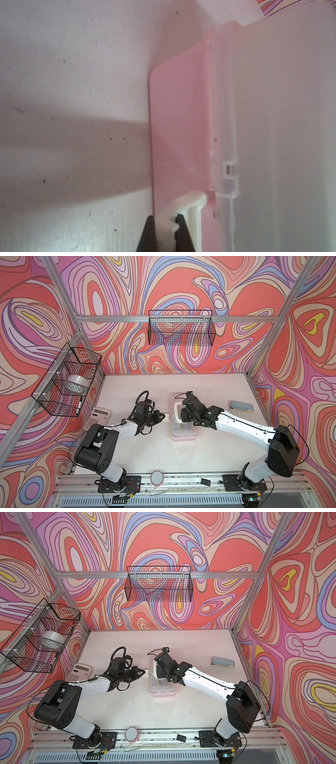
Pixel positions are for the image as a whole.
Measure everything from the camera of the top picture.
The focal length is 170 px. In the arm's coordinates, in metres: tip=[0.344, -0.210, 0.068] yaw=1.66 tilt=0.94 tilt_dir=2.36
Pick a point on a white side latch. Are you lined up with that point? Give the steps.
White side latch: at (189, 199)
Going straight down, the gripper lands at: (107, 205)
Gap right in the picture: about 0.021 m
Gap up in the picture: about 0.011 m
Picture right, in the arm's axes = (cos(yaw), sin(yaw)) = (cos(1.66), sin(1.66)) = (-0.089, 0.996)
Picture up, in the arm's axes = (-sin(yaw), cos(yaw)) = (-0.996, -0.089)
Move = gap right * picture right + gap up * picture up = 0.021 * (-0.089, 0.996) + 0.011 * (-0.996, -0.089) = (-0.013, 0.020) m
New position = tip + move = (0.344, -0.210) + (-0.013, 0.020) = (0.331, -0.190) m
Distance to move = sqrt((-0.013)^2 + 0.020^2) = 0.024 m
Lined up (within 0.02 m)? 0.024 >= 0.02, so no
